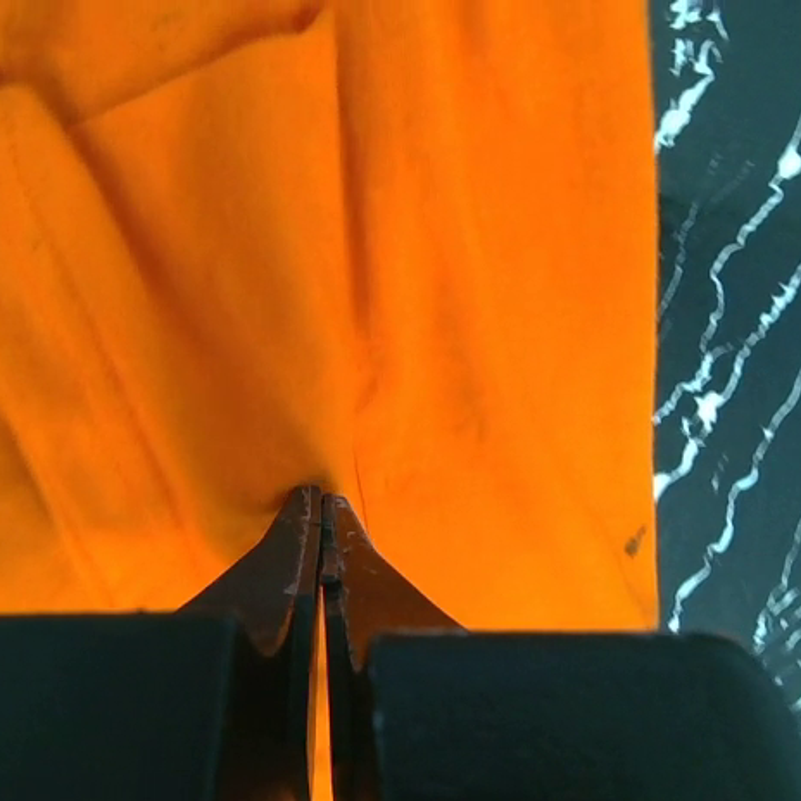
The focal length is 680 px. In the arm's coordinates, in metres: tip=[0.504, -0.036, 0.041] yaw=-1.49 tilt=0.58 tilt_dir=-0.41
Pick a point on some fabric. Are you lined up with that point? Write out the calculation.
Fabric: at (135, 268)
Going straight down, the gripper lands at: (311, 487)
Error right in the picture: about -0.035 m
Error up in the picture: about 0.051 m
Picture right, in the arm's axes = (cos(yaw), sin(yaw)) = (cos(-1.49), sin(-1.49)) = (0.081, -0.997)
Picture up, in the arm's axes = (-sin(yaw), cos(yaw)) = (0.997, 0.081)
Move = error right * picture right + error up * picture up = -0.035 * (0.081, -0.997) + 0.051 * (0.997, 0.081) = (0.048, 0.039) m
Target = tip + move = (0.504, -0.036) + (0.048, 0.039) = (0.552, 0.003) m
Distance to move = sqrt(0.048^2 + 0.039^2) = 0.062 m
Lined up (within 0.02 m)? 0.062 >= 0.02, so no
